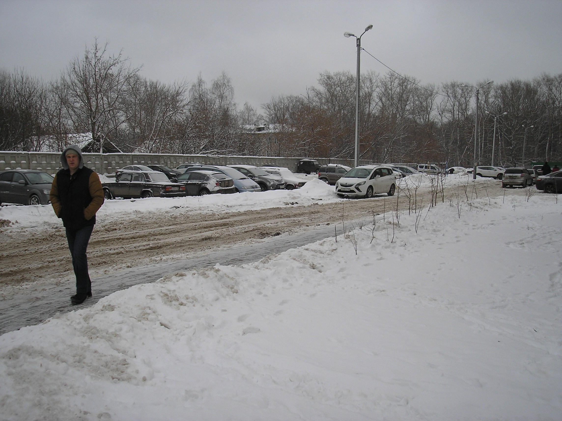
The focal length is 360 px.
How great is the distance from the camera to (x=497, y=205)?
39.2 ft

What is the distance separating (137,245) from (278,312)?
15.9 feet

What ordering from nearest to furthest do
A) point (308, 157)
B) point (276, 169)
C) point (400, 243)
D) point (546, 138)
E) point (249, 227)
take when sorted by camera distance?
point (400, 243) < point (249, 227) < point (276, 169) < point (308, 157) < point (546, 138)

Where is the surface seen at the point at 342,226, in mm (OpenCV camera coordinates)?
(1753, 448, 10242)

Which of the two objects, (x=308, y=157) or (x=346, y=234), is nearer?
(x=346, y=234)

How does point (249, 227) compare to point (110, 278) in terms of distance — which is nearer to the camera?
point (110, 278)

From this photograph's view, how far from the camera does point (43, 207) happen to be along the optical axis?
10.6m

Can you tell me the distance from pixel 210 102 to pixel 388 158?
28112 millimetres

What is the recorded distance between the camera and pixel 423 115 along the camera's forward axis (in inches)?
2554

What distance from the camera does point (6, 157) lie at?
2167 cm

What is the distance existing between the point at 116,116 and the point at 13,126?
8.13m

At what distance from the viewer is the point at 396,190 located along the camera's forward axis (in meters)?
21.0

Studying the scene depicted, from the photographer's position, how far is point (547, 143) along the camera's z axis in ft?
204

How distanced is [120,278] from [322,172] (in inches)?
1017

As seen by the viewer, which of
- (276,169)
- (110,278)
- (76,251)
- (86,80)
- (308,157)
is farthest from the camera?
(308,157)

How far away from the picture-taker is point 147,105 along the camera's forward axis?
142 feet

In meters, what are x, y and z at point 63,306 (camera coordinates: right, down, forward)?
(-2.81, 1.25, 4.62)

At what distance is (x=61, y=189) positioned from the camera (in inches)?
181

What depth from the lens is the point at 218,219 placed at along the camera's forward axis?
11234 mm

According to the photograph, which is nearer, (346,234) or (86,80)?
(346,234)

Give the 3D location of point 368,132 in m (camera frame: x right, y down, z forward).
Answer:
(11.72, -10.47, 47.75)

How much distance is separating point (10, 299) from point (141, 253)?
259 centimetres

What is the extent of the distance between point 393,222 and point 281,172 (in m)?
16.9
